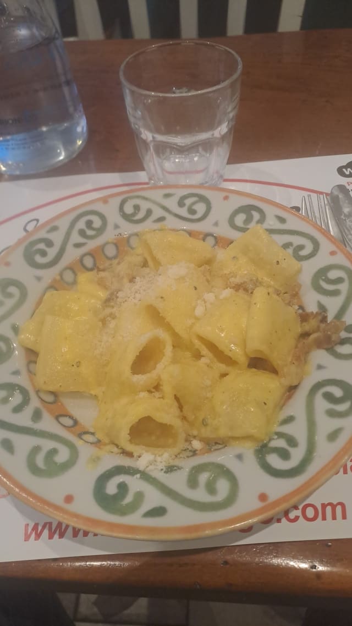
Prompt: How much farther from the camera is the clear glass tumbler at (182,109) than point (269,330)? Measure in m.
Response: 0.121 meters

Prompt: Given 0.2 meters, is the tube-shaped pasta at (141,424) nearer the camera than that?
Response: No

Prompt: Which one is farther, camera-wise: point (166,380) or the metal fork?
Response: The metal fork

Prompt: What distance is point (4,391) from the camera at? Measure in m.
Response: 0.332 meters

